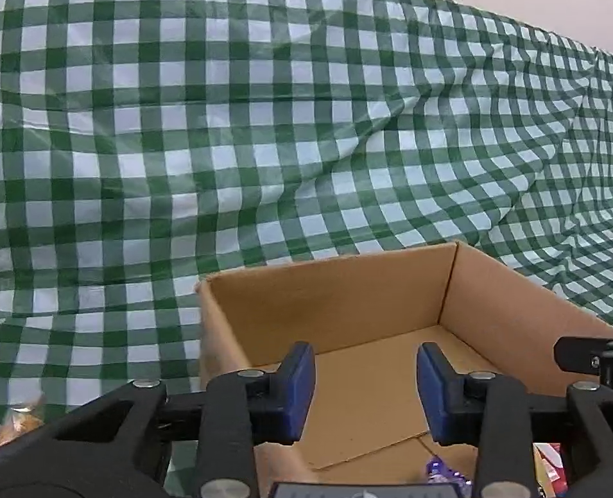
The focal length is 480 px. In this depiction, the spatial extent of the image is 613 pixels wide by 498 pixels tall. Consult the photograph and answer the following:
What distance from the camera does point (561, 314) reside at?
38.1cm

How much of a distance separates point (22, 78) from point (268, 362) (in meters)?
0.447

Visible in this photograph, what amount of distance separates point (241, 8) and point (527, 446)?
0.657 m

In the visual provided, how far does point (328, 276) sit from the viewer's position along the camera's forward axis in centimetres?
43.1

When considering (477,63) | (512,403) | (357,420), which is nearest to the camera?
(512,403)

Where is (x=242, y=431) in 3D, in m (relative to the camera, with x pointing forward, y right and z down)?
(0.078, -0.012, 0.032)

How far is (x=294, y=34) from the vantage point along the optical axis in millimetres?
637

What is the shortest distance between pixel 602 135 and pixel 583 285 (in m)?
0.530

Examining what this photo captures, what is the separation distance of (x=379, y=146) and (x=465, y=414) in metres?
0.660

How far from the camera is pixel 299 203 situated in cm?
66.9

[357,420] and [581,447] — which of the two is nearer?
[581,447]

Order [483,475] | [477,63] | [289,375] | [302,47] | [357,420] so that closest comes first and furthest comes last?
[483,475]
[289,375]
[357,420]
[302,47]
[477,63]

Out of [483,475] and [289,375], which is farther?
[289,375]

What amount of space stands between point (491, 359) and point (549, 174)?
23.22 inches

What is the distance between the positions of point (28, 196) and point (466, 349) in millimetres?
527

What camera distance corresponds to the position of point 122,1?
527mm

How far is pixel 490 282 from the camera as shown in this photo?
457 millimetres

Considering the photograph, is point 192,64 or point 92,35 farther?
point 192,64

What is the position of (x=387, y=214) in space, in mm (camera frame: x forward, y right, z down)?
(694, 118, -51)

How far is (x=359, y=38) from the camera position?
68.6 centimetres

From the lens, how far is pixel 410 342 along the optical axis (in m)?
0.493

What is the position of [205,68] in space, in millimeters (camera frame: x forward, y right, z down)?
(591, -139, -236)

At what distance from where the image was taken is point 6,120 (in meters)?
0.447
